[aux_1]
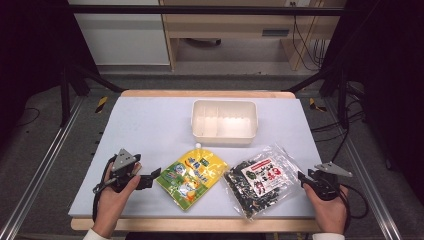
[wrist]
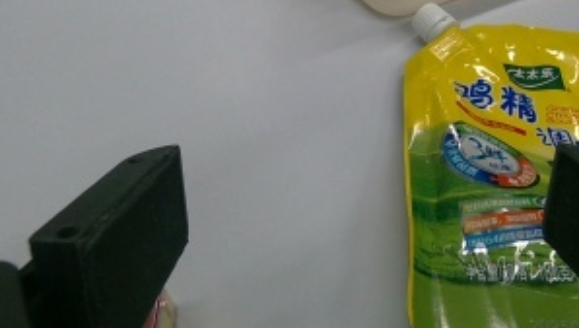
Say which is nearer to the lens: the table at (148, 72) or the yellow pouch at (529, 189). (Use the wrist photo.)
Should be the yellow pouch.
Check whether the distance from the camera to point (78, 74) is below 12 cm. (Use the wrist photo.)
No
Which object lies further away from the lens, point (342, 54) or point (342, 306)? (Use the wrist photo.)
It's point (342, 54).
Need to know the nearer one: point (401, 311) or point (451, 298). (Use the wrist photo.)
It's point (451, 298).
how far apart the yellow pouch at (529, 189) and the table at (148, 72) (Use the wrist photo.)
19.8 cm or so.
